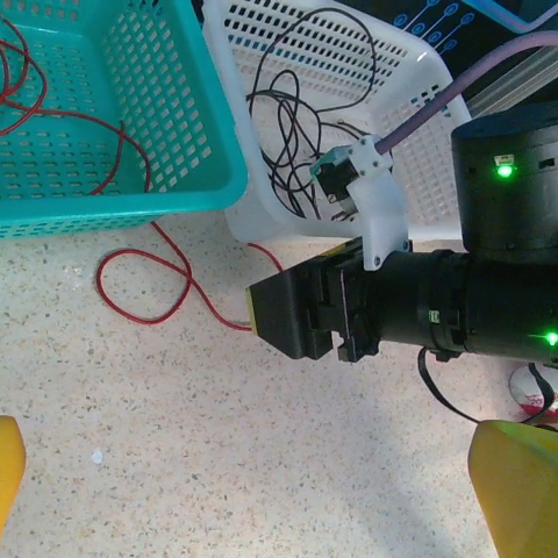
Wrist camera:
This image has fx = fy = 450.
> How far left or right, up or down, and forward or back must the fingertips move to reach the teal basket seen at 120,61, in cm? Reply in plain English.
Approximately 10.9 cm to the left, 6.4 cm up and 35.9 cm forward.
